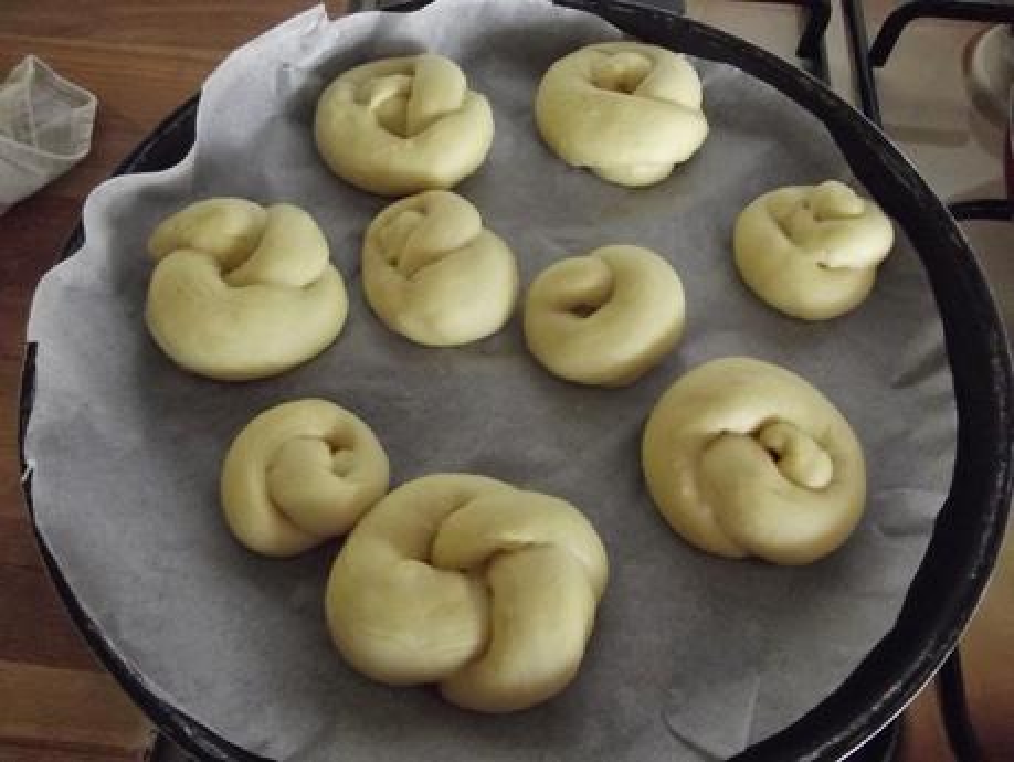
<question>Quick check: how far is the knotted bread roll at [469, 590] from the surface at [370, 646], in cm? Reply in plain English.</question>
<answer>The distance separating the knotted bread roll at [469, 590] and the surface at [370, 646] is roughly 3.9cm.</answer>
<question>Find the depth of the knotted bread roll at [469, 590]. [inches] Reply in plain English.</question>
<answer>The distance between the lens and the knotted bread roll at [469, 590] is 23.7in.</answer>
